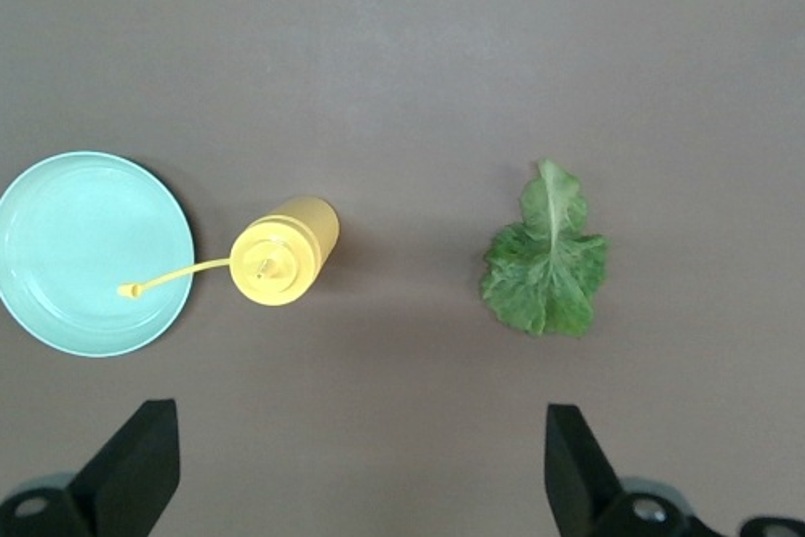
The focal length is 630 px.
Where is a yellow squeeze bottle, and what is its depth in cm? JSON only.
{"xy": [285, 256], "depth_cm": 43.8}
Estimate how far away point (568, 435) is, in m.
0.130
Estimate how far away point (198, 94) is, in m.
0.598
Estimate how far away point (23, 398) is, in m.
0.635
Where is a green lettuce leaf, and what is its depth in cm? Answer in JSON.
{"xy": [542, 262], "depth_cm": 59.1}
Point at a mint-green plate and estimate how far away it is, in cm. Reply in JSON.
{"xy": [92, 256], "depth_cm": 61.1}
